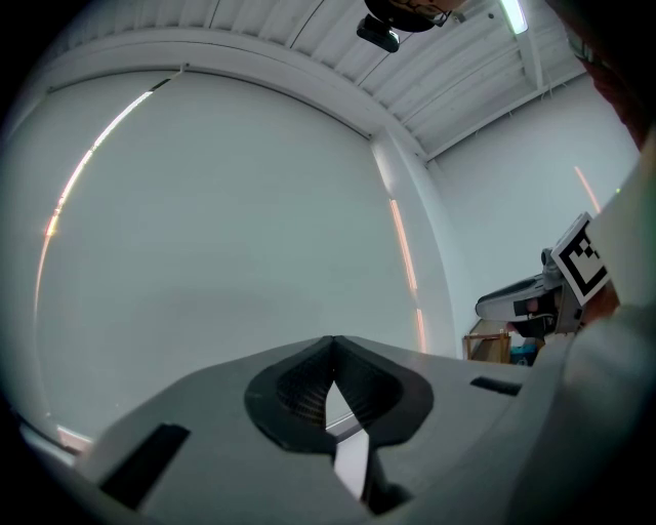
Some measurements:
How far off is the spot at 332,298 from whoever took this picture?
A) 104.5 cm
B) 56.8 cm
C) 30.8 cm
Answer:
B)
The spot at 352,185 or the spot at 198,323, farther from camera?
A) the spot at 198,323
B) the spot at 352,185
Answer:
B)
How long would a straight line from the spot at 402,213 to the spot at 396,230 be?
A) 7.8 cm
B) 23.5 cm
C) 11.2 cm
D) 16.3 cm
Answer:
D)
Which is nearest the camera out of the spot at 455,250 and the spot at 410,256?
A) the spot at 410,256
B) the spot at 455,250
Answer:
A)
At what distance from the camera does the spot at 396,230 appear?
A) 103.9 cm
B) 49.8 cm
C) 216.8 cm
Answer:
A)
Please give distance of the spot at 410,256 from the spot at 455,250.
A) 104.8 cm
B) 22.1 cm
C) 37.1 cm
D) 62.4 cm
Answer:
D)
Tell me the distance from the viewpoint to the spot at 402,213.
A) 108.0 cm
B) 178.3 cm
Answer:
A)
